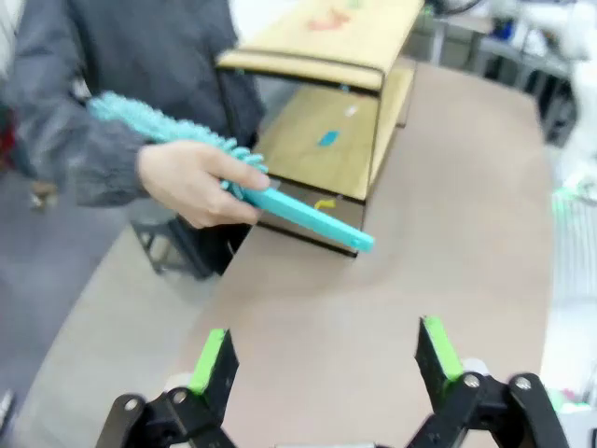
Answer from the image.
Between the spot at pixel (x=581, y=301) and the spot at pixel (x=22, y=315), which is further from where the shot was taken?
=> The spot at pixel (x=22, y=315)
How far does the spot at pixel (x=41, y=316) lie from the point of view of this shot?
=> ~1.44 metres
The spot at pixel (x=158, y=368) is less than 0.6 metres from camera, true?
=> No
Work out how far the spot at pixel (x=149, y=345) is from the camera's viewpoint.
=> ~1.41 metres
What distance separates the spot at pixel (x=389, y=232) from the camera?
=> ~0.62 metres
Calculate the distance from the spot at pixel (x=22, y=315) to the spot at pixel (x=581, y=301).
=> ~2.49 metres
